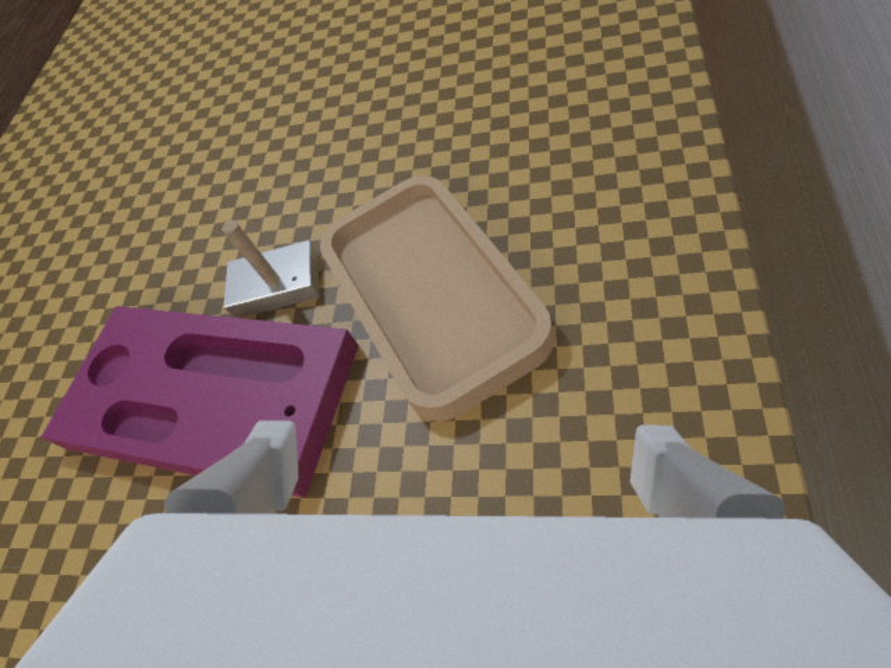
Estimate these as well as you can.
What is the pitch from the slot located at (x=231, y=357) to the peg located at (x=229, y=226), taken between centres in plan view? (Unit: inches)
2.5 inches.

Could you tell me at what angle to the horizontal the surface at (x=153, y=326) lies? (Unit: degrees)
0°.

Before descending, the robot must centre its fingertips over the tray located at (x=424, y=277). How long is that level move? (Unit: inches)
7.1 inches.

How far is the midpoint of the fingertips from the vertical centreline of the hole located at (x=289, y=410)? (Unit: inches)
6.3 inches.

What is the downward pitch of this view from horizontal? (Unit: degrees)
56°.

